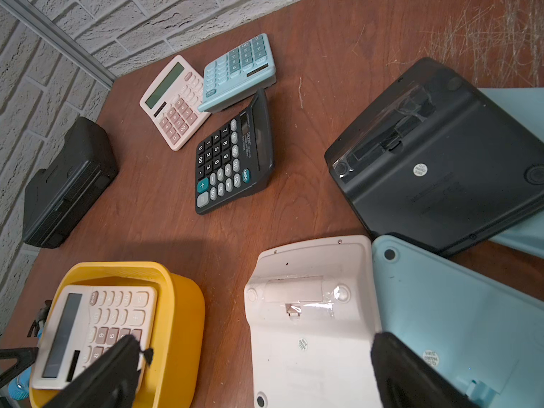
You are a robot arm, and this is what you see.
How far is it from the fingertips to the white calculator? (Unit: inches) Format: JSON
=> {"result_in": 4.4}
